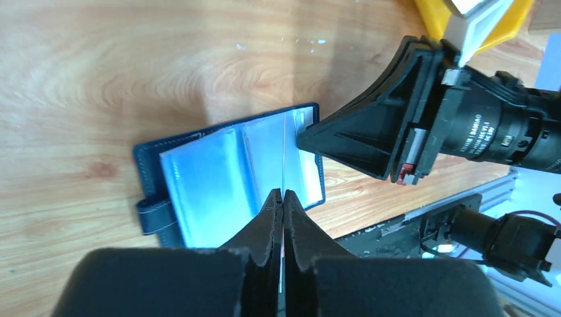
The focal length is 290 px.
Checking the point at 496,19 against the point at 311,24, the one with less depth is the point at 496,19.
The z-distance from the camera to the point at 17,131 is 15.2 cm.
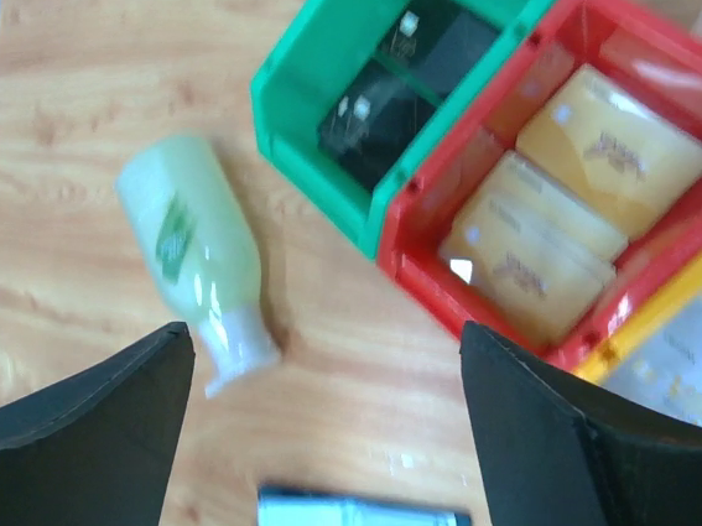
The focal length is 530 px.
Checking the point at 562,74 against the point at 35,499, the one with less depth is the point at 35,499.
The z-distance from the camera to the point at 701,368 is 28.6 cm.
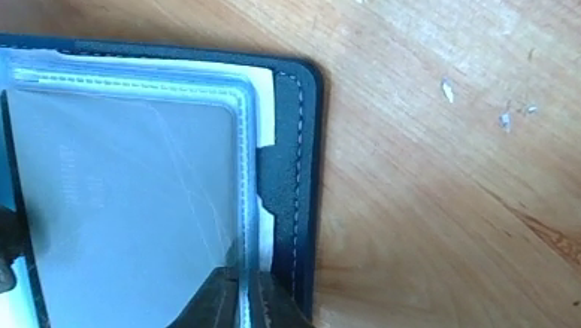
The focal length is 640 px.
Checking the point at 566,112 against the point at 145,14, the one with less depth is the point at 566,112.
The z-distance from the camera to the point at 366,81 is 12.2 cm.
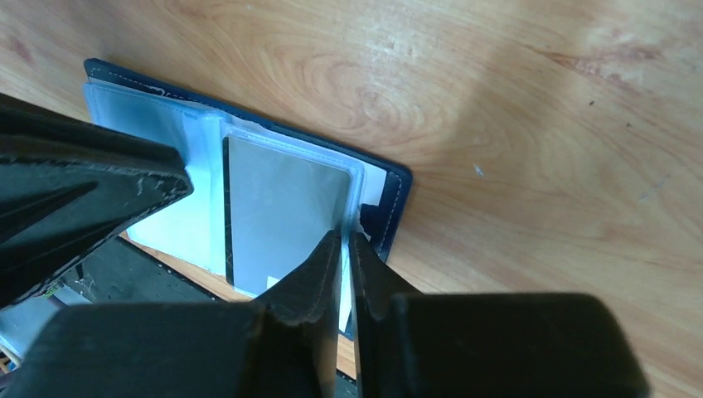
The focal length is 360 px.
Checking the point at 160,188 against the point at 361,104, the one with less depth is the point at 361,104.
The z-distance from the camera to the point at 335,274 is 10.3 cm.
